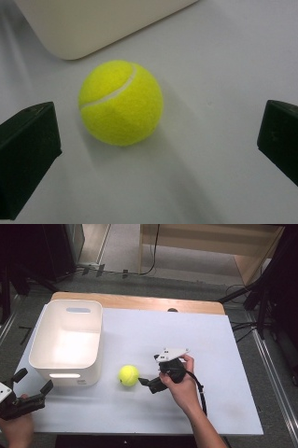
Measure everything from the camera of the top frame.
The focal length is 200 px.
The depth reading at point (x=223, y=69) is 8.7 in.
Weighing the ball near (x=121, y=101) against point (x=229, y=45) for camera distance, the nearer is the ball near (x=121, y=101).
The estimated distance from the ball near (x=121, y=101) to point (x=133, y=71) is 1.0 in.
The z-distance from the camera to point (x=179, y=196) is 6.1 in.
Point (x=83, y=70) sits 9.0 in from the camera.
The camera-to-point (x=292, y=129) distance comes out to 3.0 in.
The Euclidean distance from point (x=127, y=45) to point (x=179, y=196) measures 7.0 in.
